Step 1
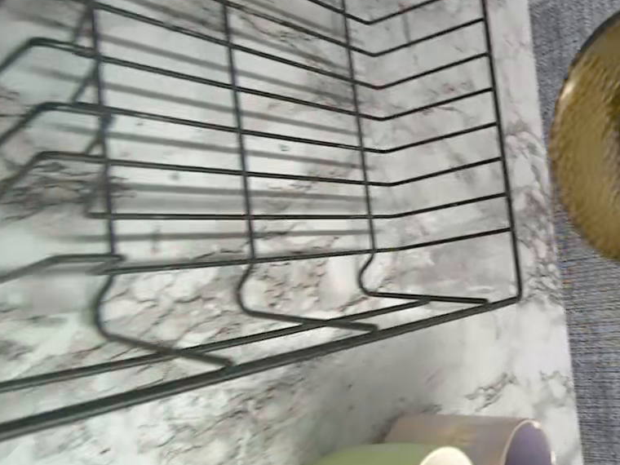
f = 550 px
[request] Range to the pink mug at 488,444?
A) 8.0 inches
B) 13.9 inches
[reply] B) 13.9 inches
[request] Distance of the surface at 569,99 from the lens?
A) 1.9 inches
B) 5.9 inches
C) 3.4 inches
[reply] B) 5.9 inches
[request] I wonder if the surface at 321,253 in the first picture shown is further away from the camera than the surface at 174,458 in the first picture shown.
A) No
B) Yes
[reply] B) Yes
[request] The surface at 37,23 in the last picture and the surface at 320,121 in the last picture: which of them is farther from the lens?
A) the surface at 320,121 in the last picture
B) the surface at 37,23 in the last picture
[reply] A) the surface at 320,121 in the last picture
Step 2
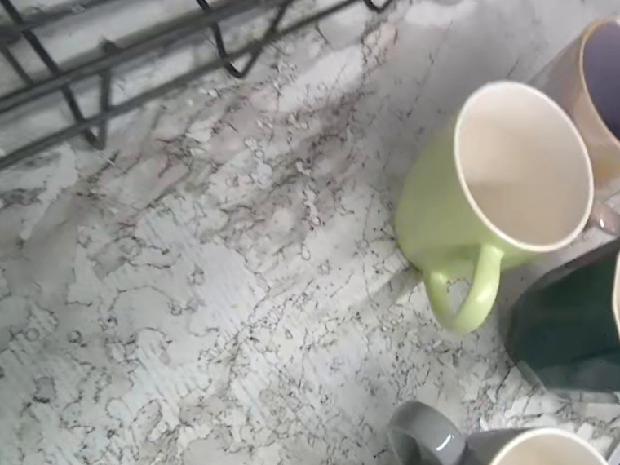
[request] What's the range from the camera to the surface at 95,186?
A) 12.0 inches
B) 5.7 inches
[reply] A) 12.0 inches
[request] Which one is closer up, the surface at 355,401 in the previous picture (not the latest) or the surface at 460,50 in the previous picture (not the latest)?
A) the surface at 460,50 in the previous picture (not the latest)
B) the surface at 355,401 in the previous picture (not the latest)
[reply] B) the surface at 355,401 in the previous picture (not the latest)
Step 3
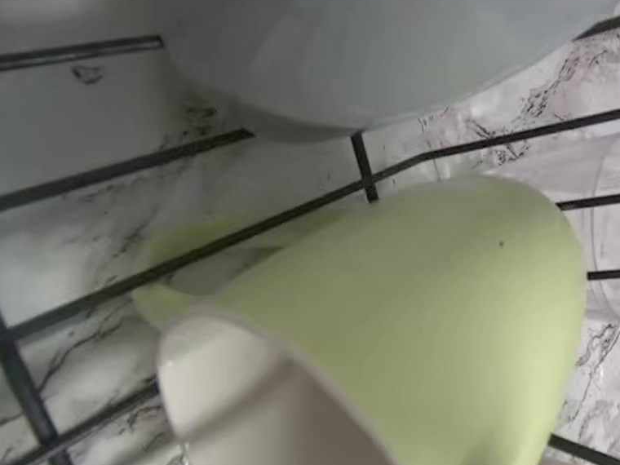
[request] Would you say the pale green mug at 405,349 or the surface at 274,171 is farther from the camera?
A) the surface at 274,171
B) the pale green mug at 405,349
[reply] A) the surface at 274,171
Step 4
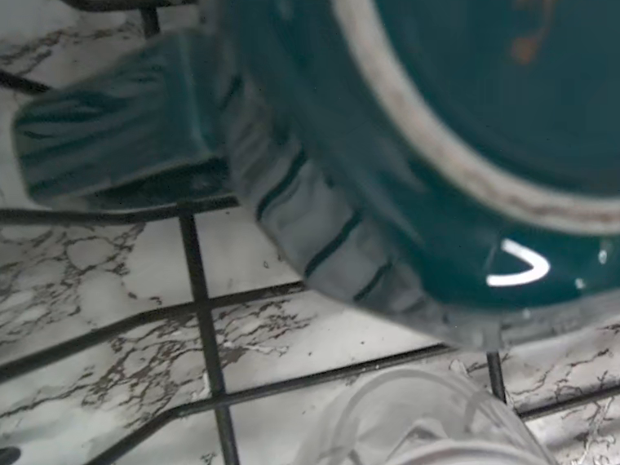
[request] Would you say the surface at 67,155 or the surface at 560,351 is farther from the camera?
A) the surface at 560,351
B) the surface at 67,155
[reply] A) the surface at 560,351
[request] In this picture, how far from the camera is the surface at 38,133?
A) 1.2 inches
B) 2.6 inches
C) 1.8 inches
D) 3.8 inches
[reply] D) 3.8 inches
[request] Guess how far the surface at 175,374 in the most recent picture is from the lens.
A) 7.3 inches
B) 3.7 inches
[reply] A) 7.3 inches
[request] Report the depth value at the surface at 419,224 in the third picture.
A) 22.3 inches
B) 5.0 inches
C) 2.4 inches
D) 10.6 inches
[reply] B) 5.0 inches
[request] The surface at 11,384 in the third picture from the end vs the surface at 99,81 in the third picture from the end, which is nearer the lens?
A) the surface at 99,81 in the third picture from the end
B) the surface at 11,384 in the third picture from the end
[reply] B) the surface at 11,384 in the third picture from the end
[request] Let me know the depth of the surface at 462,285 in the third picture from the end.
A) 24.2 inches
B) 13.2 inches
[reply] B) 13.2 inches
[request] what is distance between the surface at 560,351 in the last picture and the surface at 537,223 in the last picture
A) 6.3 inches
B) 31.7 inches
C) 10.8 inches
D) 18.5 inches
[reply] A) 6.3 inches
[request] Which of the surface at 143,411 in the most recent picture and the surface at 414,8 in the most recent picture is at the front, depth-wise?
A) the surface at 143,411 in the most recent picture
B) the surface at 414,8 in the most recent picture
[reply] B) the surface at 414,8 in the most recent picture
